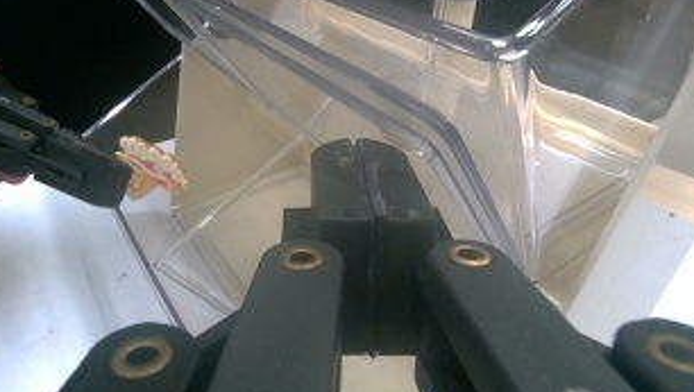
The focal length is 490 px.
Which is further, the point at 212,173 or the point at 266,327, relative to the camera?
the point at 212,173

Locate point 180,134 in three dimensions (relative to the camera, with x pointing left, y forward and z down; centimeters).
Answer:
(11.3, 32.7, -4.2)

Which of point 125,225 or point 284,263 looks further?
point 125,225

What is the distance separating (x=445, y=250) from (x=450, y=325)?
1.4cm

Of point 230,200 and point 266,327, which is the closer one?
point 266,327

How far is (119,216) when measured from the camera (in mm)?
318

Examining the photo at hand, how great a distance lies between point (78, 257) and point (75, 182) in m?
0.12

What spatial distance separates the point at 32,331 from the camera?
270mm

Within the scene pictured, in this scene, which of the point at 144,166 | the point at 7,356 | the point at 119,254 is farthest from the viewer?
the point at 119,254

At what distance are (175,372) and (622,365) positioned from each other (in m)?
0.05

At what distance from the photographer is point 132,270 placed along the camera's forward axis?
31.1 centimetres

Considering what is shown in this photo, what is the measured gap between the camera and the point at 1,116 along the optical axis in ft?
0.73

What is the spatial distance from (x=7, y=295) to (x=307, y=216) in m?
0.28

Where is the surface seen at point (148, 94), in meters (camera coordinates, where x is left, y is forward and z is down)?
(0.124, 0.298, -0.064)

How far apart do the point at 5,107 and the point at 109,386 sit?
227 millimetres

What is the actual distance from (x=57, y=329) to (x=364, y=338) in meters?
0.25

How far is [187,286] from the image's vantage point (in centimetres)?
30.3

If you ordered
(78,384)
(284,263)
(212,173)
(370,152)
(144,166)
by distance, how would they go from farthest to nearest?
(212,173), (144,166), (370,152), (284,263), (78,384)

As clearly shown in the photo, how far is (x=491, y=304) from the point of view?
6.7 centimetres

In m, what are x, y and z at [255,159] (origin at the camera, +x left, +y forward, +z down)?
(0.073, 0.384, -0.029)

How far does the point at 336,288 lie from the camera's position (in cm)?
7.0

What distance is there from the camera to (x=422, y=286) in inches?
3.14

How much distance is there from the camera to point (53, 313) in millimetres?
280
